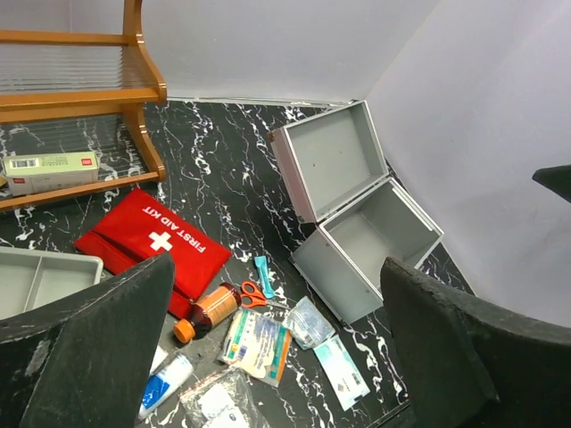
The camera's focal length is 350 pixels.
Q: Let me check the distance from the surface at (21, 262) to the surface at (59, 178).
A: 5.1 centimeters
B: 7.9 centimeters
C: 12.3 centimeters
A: C
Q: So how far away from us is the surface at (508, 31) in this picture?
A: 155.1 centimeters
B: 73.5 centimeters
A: B
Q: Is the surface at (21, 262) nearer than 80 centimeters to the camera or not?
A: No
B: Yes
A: B
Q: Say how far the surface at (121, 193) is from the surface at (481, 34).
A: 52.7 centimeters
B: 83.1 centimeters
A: B
